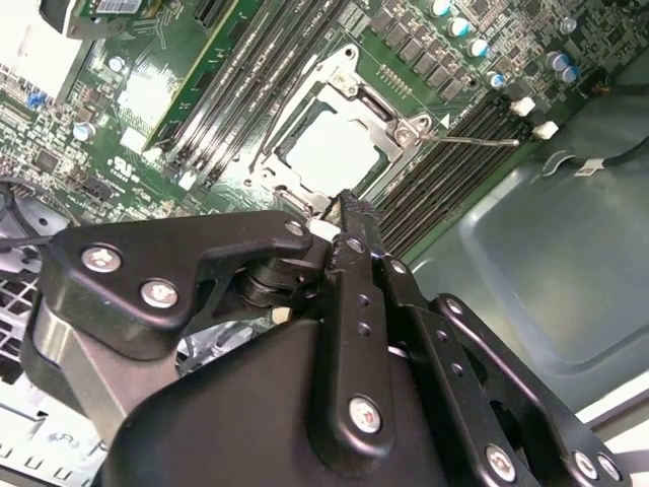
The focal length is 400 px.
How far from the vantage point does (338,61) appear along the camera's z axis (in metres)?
0.212

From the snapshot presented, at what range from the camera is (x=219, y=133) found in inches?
9.01

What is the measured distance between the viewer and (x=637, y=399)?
0.408ft

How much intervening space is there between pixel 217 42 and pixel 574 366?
0.203 meters

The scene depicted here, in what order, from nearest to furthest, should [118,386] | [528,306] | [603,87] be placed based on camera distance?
[118,386] < [528,306] < [603,87]

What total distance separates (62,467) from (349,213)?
0.256m

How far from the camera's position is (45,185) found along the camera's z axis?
0.814 ft

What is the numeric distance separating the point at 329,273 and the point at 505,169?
18.2cm

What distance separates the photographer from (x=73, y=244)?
69 mm

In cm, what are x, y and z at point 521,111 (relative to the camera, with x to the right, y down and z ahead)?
(10.3, -6.8, 20.7)

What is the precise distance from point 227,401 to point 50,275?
36mm

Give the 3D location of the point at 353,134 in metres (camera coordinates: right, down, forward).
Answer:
(0.017, -0.060, 0.225)

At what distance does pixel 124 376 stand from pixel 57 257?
2.2cm

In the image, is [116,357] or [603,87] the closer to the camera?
[116,357]

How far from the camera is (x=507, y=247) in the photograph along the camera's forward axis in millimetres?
217

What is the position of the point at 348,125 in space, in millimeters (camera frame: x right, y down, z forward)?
(14, -64, 223)

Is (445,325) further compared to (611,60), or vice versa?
(611,60)

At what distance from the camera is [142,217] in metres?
0.259

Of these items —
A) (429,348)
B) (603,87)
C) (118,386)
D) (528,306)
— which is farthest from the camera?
(603,87)

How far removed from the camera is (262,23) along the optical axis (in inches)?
7.91

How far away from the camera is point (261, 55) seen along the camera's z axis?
209 millimetres

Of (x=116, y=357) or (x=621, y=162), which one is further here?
(x=621, y=162)

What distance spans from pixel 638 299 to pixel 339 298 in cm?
12.8
